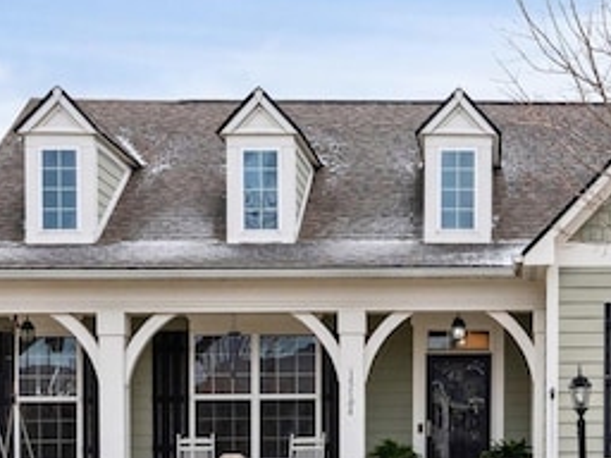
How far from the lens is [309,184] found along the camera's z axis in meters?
18.3

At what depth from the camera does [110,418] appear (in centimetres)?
1589

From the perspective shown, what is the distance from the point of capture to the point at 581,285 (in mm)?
14995

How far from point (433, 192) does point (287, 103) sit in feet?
13.9

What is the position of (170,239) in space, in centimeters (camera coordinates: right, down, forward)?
(-176, 15, 1731)

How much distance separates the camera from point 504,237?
17.2 meters

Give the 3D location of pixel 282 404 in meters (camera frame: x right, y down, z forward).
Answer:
(-0.30, 2.32, 17.30)

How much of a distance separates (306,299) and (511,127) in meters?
5.45

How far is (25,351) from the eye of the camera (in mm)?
17471

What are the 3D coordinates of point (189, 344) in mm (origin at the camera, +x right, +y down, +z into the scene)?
(-1518, 1521, 17255)

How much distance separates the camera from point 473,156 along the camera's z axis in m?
17.2

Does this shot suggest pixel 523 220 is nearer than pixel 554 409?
No

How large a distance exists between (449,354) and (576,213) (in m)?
3.25

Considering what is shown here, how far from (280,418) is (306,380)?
616mm

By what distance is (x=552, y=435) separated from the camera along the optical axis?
584 inches

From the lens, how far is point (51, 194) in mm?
17223

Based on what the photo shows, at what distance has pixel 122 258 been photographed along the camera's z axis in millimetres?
16195

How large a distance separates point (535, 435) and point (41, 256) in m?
6.45

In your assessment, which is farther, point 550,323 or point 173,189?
point 173,189

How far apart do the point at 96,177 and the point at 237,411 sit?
3557 millimetres
